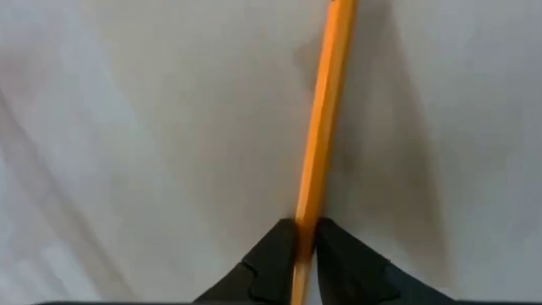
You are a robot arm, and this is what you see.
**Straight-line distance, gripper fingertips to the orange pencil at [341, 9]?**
I'd put it at 67 millimeters.

